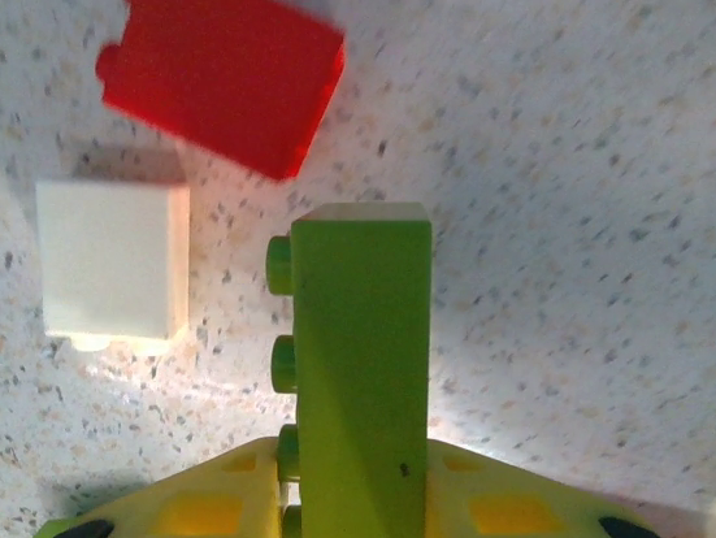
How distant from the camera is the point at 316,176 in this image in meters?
0.131

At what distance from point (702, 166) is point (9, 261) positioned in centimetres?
18.4

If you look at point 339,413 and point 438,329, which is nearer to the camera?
point 339,413

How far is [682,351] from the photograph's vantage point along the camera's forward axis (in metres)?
0.143

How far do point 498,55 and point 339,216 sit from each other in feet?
0.254

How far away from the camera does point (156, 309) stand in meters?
0.121

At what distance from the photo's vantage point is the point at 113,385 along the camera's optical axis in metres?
0.141

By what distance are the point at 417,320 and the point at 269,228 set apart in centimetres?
7.1

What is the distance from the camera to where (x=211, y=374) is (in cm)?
14.1

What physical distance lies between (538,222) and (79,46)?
0.407ft

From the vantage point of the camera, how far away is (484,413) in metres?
0.145

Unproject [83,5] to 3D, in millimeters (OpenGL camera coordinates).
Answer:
(-67, 64, -122)

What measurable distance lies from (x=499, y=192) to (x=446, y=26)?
0.043m

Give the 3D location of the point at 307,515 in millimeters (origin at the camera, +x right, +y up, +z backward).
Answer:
(-8, -39, -79)

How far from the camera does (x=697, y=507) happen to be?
15.3cm

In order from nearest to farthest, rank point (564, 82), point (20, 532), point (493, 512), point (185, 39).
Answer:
point (493, 512) < point (185, 39) < point (564, 82) < point (20, 532)

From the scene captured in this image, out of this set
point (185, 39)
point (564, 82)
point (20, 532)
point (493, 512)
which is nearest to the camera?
point (493, 512)

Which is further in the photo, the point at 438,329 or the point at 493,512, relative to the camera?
the point at 438,329

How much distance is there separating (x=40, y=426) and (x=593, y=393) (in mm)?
159

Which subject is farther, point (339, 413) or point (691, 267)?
point (691, 267)

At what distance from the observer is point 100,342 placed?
0.124m

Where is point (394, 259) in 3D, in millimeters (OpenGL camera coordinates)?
(5, 1, -71)

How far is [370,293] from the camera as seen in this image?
7.2cm
